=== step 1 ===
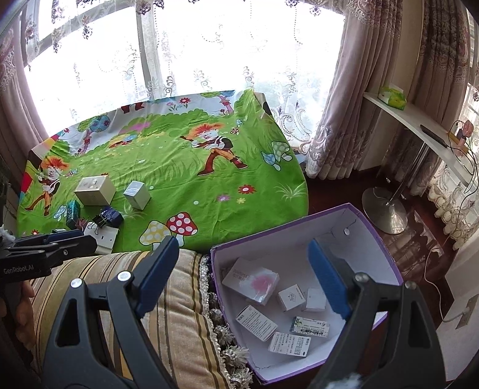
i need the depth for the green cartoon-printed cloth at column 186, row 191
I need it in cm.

39.1

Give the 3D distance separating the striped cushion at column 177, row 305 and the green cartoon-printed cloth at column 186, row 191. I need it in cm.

25.4

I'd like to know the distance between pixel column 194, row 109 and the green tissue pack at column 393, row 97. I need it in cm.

90.3

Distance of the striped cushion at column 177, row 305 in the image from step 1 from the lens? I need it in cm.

17.8

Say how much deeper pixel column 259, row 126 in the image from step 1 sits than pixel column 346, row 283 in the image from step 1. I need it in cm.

41.8

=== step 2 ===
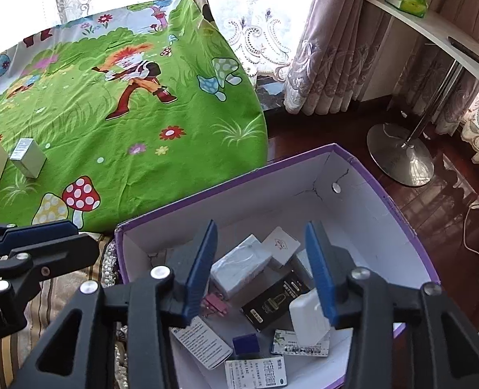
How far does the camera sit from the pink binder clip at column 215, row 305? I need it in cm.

27.7

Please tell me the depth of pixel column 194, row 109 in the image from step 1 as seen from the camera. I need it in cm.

65.3

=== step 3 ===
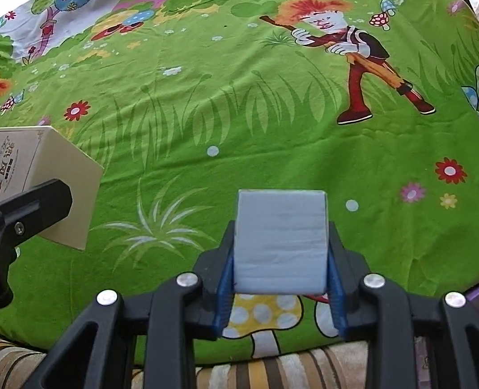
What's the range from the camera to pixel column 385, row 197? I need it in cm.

19.6

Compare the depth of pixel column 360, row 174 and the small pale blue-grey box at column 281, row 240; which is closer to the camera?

small pale blue-grey box at column 281, row 240

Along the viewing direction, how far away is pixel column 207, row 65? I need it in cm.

27.8

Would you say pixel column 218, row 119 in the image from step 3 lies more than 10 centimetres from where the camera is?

Yes.

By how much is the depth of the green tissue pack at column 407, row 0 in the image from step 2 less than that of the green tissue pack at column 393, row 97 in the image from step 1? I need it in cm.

8.7

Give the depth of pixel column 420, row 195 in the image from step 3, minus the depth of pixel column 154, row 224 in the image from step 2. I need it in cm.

-8.3

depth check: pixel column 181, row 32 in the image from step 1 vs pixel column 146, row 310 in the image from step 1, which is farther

pixel column 181, row 32 in the image from step 1

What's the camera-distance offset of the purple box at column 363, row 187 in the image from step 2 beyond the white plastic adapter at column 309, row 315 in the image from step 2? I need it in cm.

5.4

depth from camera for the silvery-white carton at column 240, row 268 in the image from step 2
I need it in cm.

25.8

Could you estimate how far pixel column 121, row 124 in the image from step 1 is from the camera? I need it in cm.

62.2

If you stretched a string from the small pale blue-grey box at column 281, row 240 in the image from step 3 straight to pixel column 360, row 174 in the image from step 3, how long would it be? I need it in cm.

14.1

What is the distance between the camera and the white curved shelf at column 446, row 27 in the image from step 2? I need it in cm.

55.8

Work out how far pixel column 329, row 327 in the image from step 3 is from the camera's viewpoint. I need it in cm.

16.5

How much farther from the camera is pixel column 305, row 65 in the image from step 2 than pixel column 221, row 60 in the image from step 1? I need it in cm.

23.4

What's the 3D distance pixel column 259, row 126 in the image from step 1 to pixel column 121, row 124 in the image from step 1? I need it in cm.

56.1

